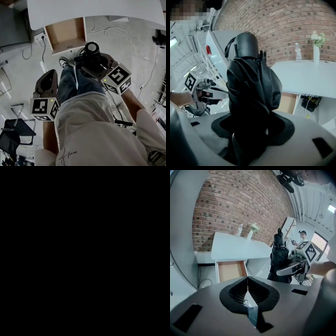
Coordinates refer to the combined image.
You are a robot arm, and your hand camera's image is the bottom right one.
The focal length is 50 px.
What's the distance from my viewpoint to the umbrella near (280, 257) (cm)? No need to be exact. 17 centimetres.
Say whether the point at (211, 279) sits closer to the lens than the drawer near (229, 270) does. No.
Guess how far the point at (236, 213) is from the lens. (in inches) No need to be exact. 24 inches.
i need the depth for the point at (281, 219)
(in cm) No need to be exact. 126 centimetres.
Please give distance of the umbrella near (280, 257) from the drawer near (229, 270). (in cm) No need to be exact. 50 centimetres.
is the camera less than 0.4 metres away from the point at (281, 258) Yes.
